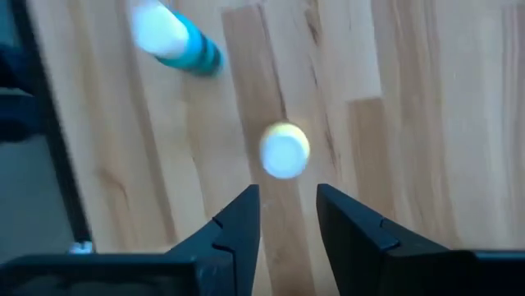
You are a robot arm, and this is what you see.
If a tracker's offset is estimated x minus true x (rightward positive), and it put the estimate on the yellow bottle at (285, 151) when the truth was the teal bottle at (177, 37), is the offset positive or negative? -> positive
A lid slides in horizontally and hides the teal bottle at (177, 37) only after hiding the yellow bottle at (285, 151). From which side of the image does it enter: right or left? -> right
